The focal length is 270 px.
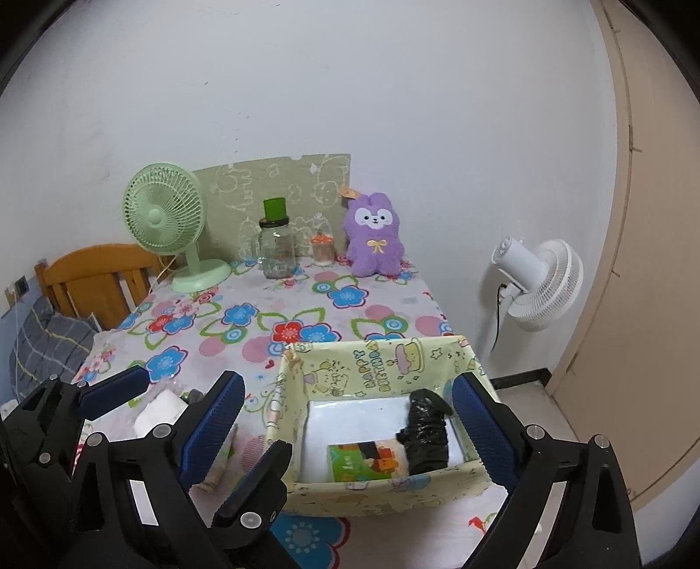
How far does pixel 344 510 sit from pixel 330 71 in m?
0.813

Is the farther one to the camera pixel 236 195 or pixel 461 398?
pixel 236 195

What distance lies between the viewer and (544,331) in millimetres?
971

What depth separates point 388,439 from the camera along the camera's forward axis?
0.245 m

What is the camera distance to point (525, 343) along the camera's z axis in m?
0.998

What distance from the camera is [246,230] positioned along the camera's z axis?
0.706 m

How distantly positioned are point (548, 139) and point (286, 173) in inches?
32.68

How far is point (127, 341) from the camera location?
0.411m

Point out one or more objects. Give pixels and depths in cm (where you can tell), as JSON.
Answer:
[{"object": "green-capped clear jar", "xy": [276, 246]}, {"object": "white tablecloth", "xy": [305, 307], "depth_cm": 51.8}, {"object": "green pack", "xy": [350, 464], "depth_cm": 21.5}, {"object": "plush bunny", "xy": [372, 235], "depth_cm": 60.9}, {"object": "box", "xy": [385, 363], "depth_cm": 28.2}, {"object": "white floor fan", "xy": [539, 279], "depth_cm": 59.8}]

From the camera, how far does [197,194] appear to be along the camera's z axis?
462 millimetres

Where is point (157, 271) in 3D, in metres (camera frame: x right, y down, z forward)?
(-0.601, -0.091, 0.694)

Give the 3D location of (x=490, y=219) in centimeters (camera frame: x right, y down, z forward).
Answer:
(43.5, -24.4, 71.8)

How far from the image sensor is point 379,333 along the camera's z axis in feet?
1.458

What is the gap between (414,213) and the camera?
2.316ft

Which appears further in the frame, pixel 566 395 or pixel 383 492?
pixel 566 395

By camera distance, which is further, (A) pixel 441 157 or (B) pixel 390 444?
(A) pixel 441 157

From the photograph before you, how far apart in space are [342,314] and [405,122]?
20.35 inches

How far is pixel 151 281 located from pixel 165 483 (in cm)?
95.4
